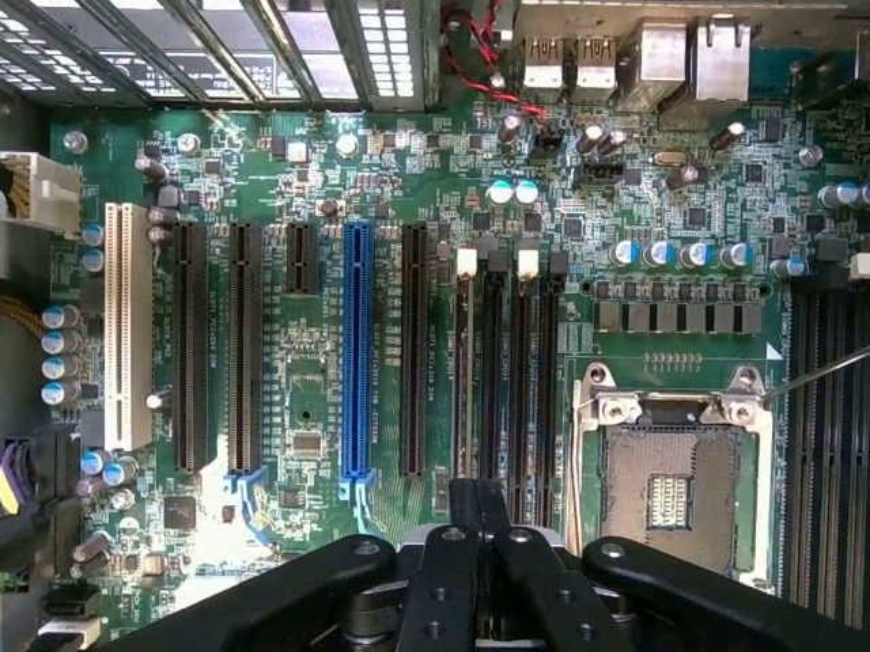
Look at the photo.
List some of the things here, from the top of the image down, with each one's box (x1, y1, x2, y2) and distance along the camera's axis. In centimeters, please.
- silver cylindrical capacitor: [498, 114, 522, 145], 18.6 cm
- silver cylindrical capacitor: [575, 125, 604, 156], 18.4 cm
- silver cylindrical capacitor: [135, 155, 169, 183], 18.5 cm
- silver cylindrical capacitor: [666, 164, 700, 190], 18.4 cm
- silver cylindrical capacitor: [817, 182, 859, 209], 18.9 cm
- white PCI slot: [105, 204, 152, 451], 18.2 cm
- blue PCIe slot: [340, 221, 374, 481], 19.0 cm
- black PCIe slot: [400, 223, 428, 477], 18.7 cm
- black PCIe slot: [170, 223, 209, 474], 18.8 cm
- black PCIe slot: [227, 224, 262, 474], 19.2 cm
- silver cylindrical capacitor: [608, 240, 639, 266], 18.8 cm
- silver cylindrical capacitor: [642, 240, 673, 268], 18.9 cm
- silver cylindrical capacitor: [678, 242, 710, 269], 18.8 cm
- silver cylindrical capacitor: [719, 243, 753, 270], 18.9 cm
- silver cylindrical capacitor: [771, 257, 809, 280], 19.0 cm
- silver cylindrical capacitor: [41, 330, 82, 356], 18.8 cm
- silver cylindrical capacitor: [42, 356, 82, 380], 18.8 cm
- silver cylindrical capacitor: [102, 456, 139, 486], 19.1 cm
- silver cylindrical capacitor: [71, 531, 111, 564], 19.5 cm
- silver cylindrical capacitor: [69, 551, 110, 580], 19.3 cm

